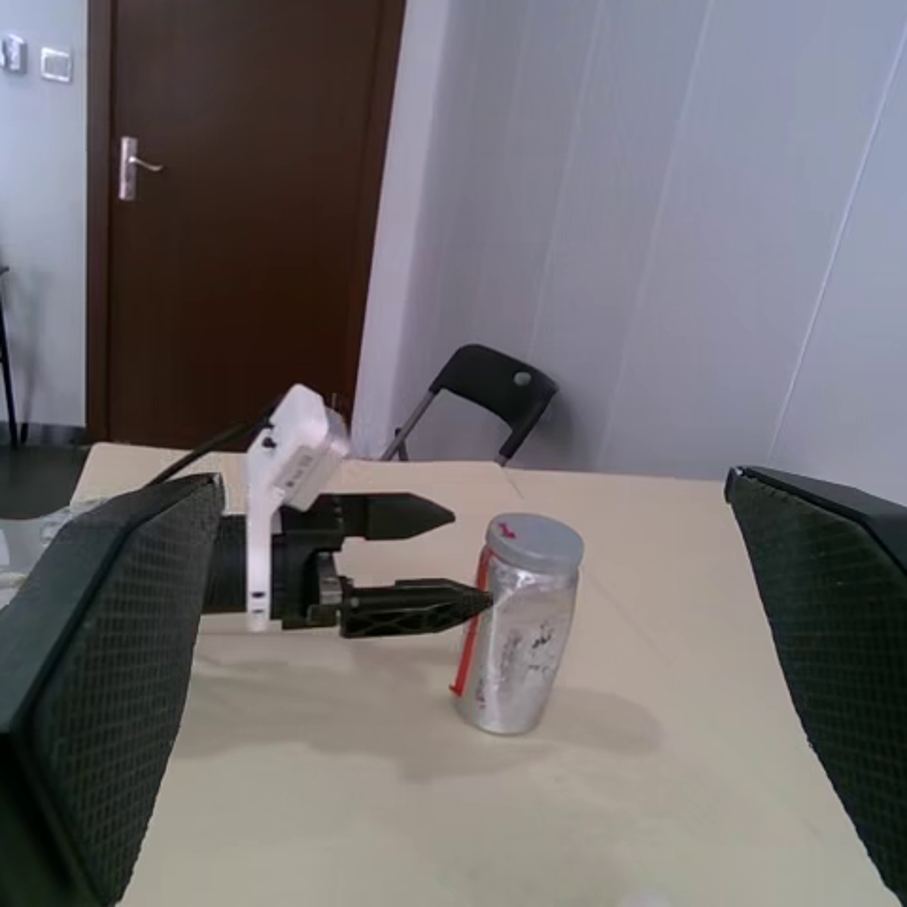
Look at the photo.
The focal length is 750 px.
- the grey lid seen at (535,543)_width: 4.7 centimetres.
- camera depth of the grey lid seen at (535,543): 36.8 centimetres.
